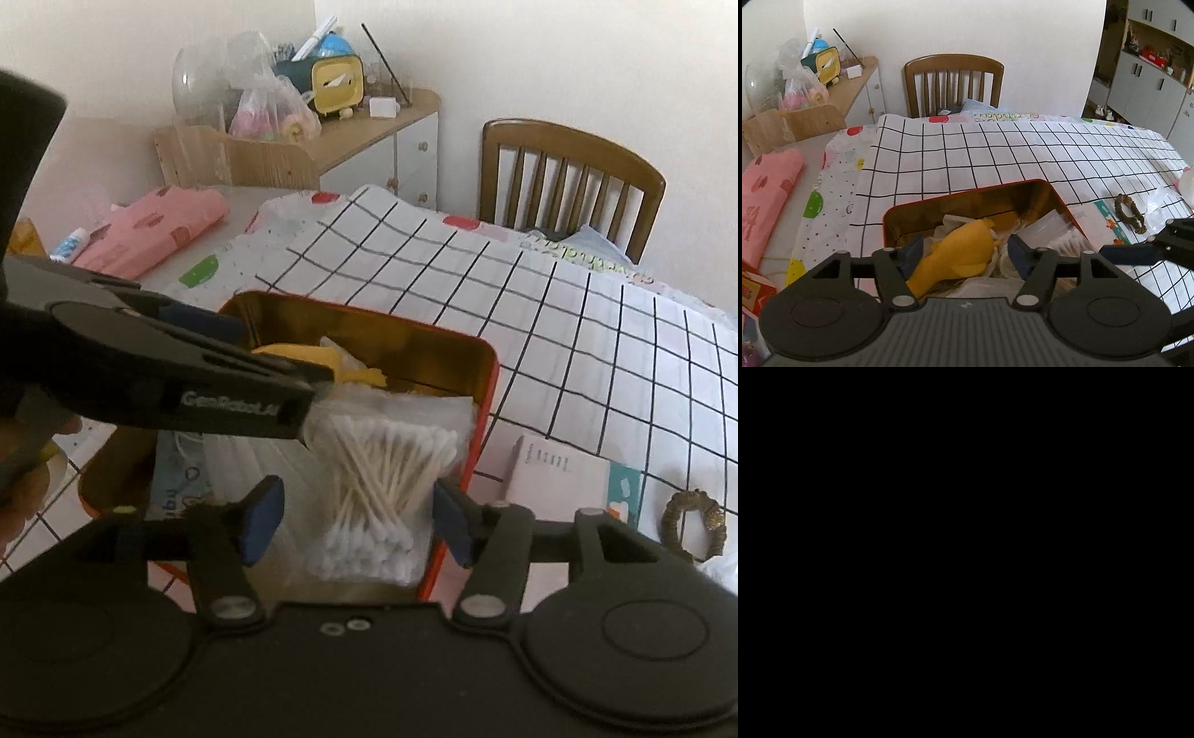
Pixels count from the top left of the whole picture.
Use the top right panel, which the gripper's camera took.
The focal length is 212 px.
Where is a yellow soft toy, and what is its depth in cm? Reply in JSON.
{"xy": [957, 258], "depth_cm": 16.5}
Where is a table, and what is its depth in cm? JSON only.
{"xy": [996, 146], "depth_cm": 36.9}
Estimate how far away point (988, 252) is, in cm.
17.7
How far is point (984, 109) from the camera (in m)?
0.881
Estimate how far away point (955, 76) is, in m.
0.918
